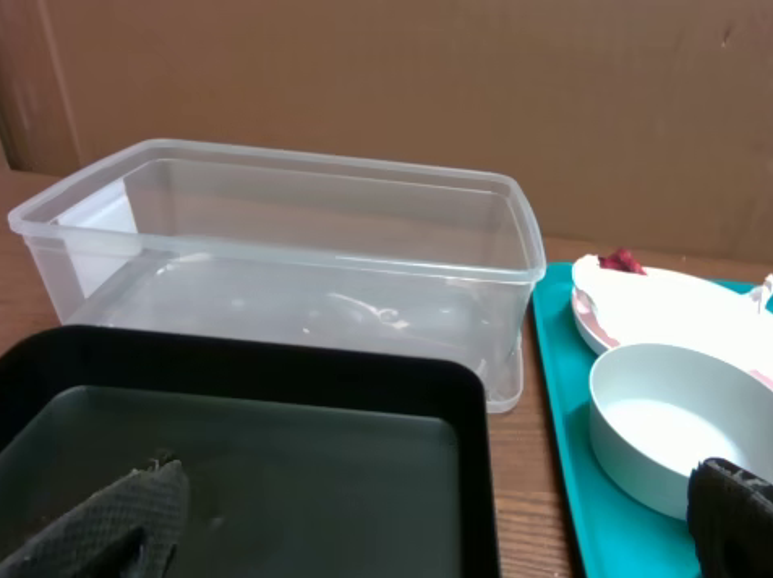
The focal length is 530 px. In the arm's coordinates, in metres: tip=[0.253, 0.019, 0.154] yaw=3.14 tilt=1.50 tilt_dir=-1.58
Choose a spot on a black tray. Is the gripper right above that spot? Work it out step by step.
Black tray: at (329, 444)
Going straight down, the gripper lands: below the picture
Offset right in the picture ≈ -0.045 m
Offset up in the picture ≈ 0.159 m
Picture right, in the arm's axes = (cos(yaw), sin(yaw)) = (cos(3.14), sin(3.14)) = (-1.000, 0.002)
Picture up, in the arm's axes = (-sin(yaw), cos(yaw)) = (-0.002, -1.000)
Move = offset right · picture right + offset up · picture up = -0.045 · (-1.000, 0.002) + 0.159 · (-0.002, -1.000) = (0.045, -0.159) m
Target = tip + move = (0.253, 0.019) + (0.045, -0.159) = (0.298, -0.140) m
Length of the move = √(0.045² + (-0.159)²) = 0.165 m
Lined up (within 0.02 m)? 0.165 ≥ 0.02, so no
